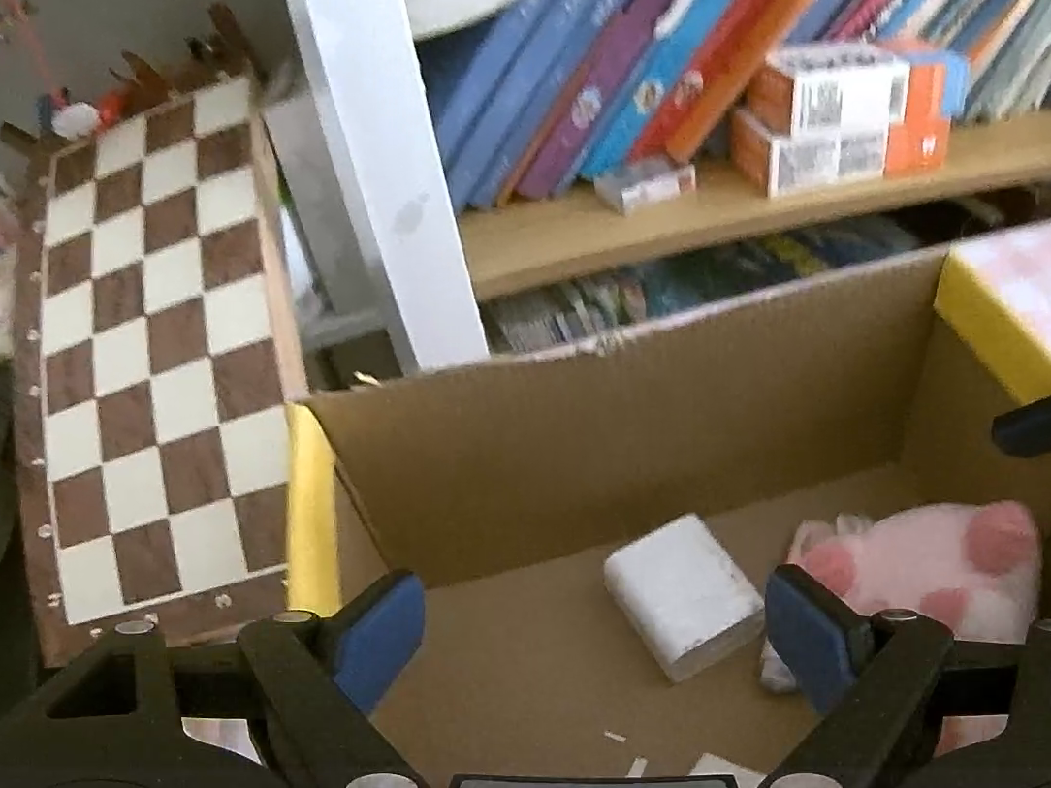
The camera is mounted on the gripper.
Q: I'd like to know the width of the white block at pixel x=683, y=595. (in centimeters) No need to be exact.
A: roughly 4 cm
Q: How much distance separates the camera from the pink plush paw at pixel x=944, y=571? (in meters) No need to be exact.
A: roughly 0.20 m
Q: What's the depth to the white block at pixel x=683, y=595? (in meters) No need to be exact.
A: roughly 0.25 m
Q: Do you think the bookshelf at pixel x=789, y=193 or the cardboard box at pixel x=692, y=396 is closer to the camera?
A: the cardboard box
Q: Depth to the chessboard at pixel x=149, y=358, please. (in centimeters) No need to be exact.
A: roughly 27 cm
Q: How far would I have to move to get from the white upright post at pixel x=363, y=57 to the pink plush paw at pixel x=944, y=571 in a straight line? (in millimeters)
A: roughly 287 mm
